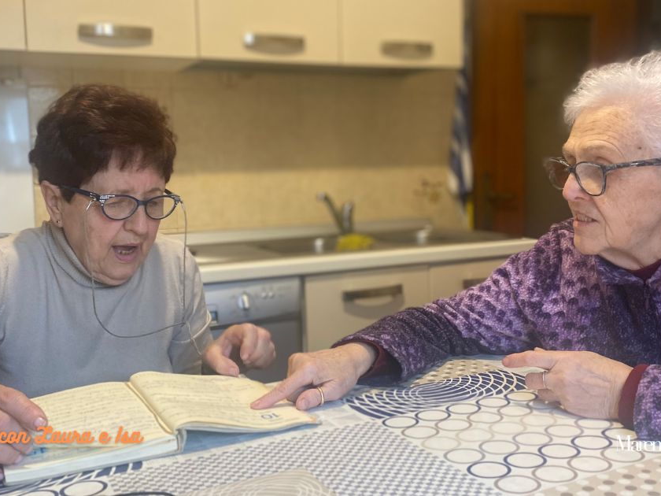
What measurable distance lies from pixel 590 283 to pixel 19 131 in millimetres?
1718

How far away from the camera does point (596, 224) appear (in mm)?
1188

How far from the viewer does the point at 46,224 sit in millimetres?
1263

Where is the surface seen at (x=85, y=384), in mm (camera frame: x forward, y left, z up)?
(1253, 412, -229)

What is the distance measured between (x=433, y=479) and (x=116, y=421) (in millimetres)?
392

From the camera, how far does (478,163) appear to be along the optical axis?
123 inches

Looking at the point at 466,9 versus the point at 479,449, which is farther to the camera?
the point at 466,9

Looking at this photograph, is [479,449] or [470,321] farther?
[470,321]

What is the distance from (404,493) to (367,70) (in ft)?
7.45

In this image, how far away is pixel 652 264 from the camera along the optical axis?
1.20 metres

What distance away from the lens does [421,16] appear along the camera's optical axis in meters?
2.61

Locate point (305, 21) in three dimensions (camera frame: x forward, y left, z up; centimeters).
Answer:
(242, 8, 73)

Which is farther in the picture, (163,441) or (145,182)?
(145,182)

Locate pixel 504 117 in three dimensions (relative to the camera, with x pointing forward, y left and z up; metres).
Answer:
(3.10, -0.71, 0.53)

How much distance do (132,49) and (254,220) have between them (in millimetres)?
804

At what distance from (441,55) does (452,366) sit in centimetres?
165

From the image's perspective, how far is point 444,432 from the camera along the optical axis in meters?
0.96

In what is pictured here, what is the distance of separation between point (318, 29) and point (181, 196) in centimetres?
130

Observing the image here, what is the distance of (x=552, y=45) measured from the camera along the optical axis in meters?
3.13

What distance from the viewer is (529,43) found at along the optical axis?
3092mm

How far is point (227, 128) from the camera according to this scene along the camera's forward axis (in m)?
2.69

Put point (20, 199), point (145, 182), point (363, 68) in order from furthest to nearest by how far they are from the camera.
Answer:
point (363, 68) → point (20, 199) → point (145, 182)

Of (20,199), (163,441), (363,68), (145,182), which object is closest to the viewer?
(163,441)
